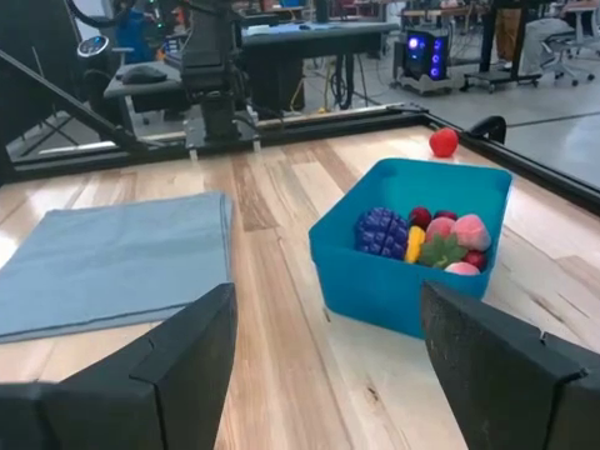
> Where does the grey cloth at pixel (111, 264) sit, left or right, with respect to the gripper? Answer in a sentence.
The answer is left.
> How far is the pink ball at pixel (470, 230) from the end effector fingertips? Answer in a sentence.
It measures 270 millimetres.
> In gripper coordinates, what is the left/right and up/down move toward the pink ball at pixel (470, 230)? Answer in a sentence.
Move the gripper 141 millimetres right and 67 millimetres down.
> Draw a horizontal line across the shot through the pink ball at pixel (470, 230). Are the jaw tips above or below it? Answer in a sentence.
In the shot, the jaw tips are below the pink ball at pixel (470, 230).
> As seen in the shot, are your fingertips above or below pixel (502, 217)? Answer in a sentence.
In the shot, the fingertips are below pixel (502, 217).
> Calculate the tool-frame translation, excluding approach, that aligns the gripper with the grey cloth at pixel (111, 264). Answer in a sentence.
Shift 189 millimetres left and 122 millimetres down.
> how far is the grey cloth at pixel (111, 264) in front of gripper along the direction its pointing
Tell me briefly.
268 millimetres from the fingertips.
